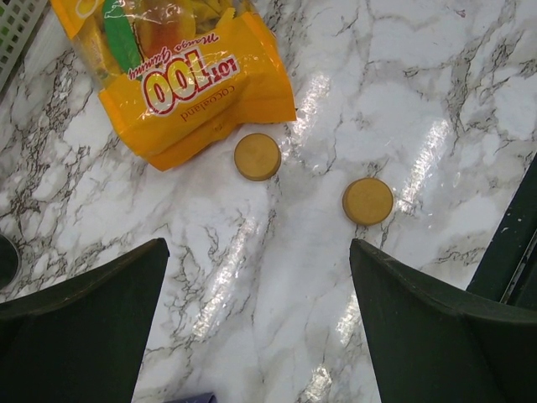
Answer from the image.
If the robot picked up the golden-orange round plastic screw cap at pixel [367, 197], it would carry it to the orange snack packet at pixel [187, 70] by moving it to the left in the frame.
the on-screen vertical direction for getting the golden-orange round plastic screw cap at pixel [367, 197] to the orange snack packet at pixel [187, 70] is up
